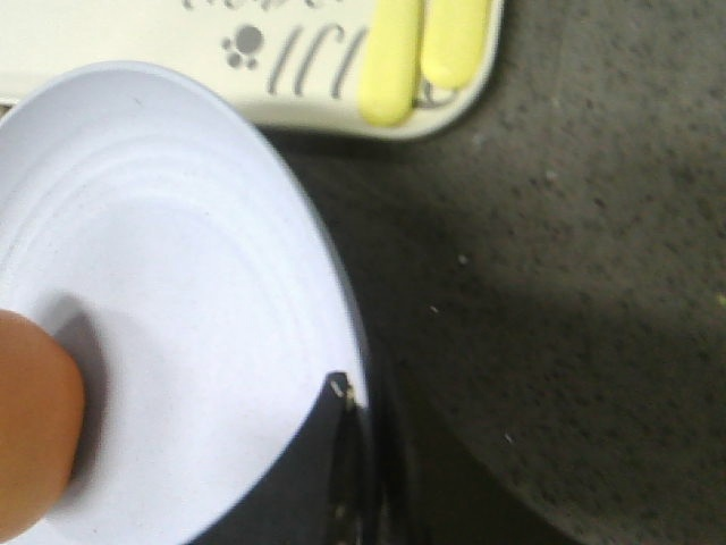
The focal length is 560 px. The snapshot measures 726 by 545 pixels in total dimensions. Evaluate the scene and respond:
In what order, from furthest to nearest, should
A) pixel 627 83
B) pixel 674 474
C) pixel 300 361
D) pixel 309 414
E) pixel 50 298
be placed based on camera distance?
1. pixel 50 298
2. pixel 627 83
3. pixel 674 474
4. pixel 300 361
5. pixel 309 414

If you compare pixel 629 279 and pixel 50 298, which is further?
pixel 50 298

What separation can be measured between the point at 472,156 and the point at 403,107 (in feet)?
0.102

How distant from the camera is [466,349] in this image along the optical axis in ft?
0.632

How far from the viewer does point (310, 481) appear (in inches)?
2.95

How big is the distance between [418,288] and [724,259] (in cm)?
9.6

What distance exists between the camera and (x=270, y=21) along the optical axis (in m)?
0.241

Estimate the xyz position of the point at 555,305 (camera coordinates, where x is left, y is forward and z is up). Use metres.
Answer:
(-0.065, 0.187, -0.015)

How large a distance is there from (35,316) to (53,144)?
6.8 centimetres

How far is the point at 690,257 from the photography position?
0.579 ft

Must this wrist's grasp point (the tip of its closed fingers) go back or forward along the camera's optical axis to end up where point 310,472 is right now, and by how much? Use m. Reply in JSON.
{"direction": "back", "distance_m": 0.039}

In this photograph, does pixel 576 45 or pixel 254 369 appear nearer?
pixel 254 369

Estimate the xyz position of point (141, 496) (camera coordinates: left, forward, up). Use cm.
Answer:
(6.8, 17.7, -7.4)

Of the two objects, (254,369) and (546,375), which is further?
(546,375)

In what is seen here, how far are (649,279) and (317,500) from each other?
14.8 centimetres

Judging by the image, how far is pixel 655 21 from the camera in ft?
0.628

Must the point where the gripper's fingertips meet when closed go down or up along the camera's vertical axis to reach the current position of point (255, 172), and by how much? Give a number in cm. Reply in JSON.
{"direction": "up", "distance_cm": 5.6}

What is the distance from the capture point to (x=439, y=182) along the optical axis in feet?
0.678

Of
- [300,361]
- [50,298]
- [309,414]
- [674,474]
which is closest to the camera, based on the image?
[309,414]

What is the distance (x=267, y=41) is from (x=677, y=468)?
21.7cm

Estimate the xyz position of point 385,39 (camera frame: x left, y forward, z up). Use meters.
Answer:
(-0.010, 0.217, 0.085)

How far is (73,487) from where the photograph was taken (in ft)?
0.640

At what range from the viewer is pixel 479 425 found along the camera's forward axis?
18.7cm

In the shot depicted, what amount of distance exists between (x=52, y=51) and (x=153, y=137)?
0.514 feet

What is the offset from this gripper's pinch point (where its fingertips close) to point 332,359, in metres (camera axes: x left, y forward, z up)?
(0.010, 0.021, 0.007)

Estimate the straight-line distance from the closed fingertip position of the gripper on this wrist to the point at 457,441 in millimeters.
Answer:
35

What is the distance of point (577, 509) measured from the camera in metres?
0.175
